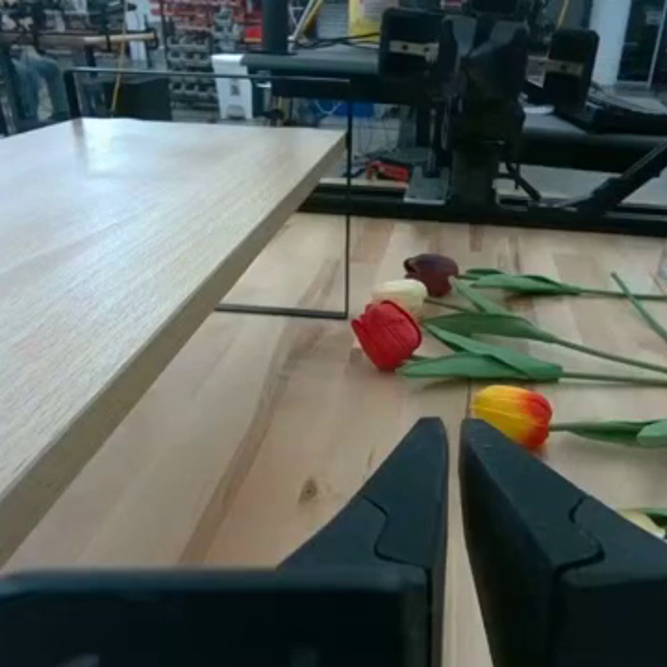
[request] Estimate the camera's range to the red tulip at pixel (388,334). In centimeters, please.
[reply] Close to 40.6 centimeters.
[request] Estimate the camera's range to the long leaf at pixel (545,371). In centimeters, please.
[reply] Close to 41.0 centimeters.
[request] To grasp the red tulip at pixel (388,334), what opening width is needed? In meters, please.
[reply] Close to 0.043 meters.
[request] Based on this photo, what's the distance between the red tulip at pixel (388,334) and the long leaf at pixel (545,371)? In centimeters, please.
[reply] Roughly 11.0 centimeters in a straight line.
